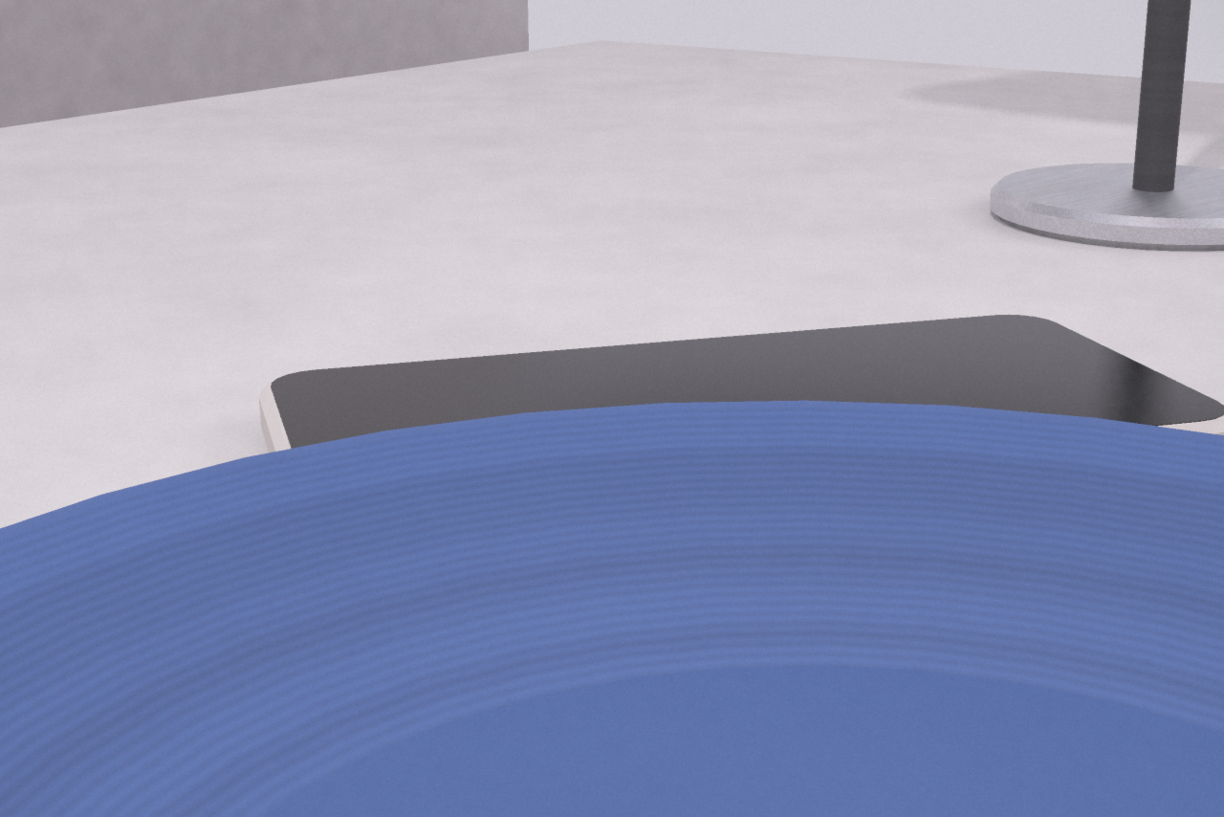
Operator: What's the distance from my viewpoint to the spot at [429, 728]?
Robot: Judging by eye, the spot at [429, 728] is 18.8 centimeters from the camera.
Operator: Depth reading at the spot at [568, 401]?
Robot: The spot at [568, 401] has a depth from the camera of 28.5 centimeters.
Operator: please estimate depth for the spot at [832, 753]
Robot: Along the camera's viewing axis, the spot at [832, 753] is 18.2 centimeters out.
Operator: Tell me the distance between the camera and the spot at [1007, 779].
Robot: Seen from the camera, the spot at [1007, 779] lies at a depth of 17.7 centimeters.
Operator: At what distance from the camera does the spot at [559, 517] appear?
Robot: In this image, the depth of the spot at [559, 517] is roughly 22.0 centimeters.
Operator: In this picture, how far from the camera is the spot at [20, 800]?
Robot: The spot at [20, 800] sits 16.2 centimeters from the camera.
